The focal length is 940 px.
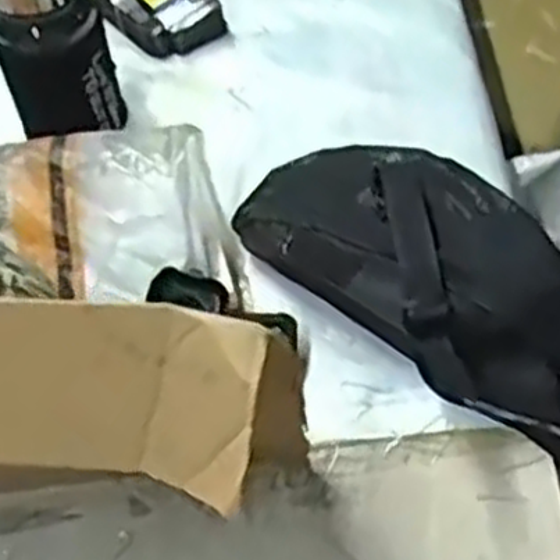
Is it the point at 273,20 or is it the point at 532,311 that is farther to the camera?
the point at 273,20

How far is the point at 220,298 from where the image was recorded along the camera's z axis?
0.64 metres

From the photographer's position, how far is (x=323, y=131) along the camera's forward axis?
810 millimetres

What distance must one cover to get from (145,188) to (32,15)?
0.17 m

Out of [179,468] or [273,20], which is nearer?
[179,468]

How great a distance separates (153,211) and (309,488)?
21.0 cm

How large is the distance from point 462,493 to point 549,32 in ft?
2.38

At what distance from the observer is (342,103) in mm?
818

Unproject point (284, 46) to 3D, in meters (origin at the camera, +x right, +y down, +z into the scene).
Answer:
(0.004, -0.217, 0.865)

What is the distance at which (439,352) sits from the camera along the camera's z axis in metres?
0.60

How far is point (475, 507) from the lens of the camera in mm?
609

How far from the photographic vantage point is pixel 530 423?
630mm

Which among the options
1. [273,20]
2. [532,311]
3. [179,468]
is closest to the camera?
[179,468]

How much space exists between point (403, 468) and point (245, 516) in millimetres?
105

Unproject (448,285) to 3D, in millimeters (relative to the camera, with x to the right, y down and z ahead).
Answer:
(109, 3, 609)

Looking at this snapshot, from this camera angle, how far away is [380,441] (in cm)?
64.6

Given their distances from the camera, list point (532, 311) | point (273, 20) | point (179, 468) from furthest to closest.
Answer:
1. point (273, 20)
2. point (532, 311)
3. point (179, 468)

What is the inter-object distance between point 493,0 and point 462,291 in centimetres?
71.7

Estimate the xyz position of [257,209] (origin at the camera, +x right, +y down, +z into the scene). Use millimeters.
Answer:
(-14, -51, 674)

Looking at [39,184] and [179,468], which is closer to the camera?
[179,468]

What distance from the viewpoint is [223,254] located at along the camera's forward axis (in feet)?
2.34

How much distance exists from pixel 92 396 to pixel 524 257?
312 mm

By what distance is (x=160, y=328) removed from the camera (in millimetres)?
416
